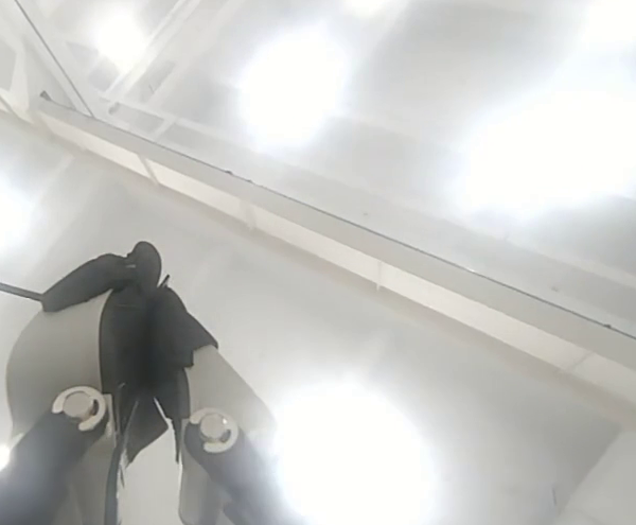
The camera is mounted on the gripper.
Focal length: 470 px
Find the depth of pixel (431, 346). Report lengths in m. Just the number. -> 3.17
What's the distance to pixel (488, 445) from the camera position in m? Just the number. -> 2.89
Let me know the depth of pixel (300, 383). Report lengths in m. Just the number. -> 3.14
whether pixel (200, 403) is farther from the viewer than pixel (458, 367)
Return a boolean. -> False
Depth of pixel (588, 246) from the viewer in m? Just the number. -> 2.94
What's the distance from my viewpoint to pixel (409, 423) in m? Just the number. -> 2.96
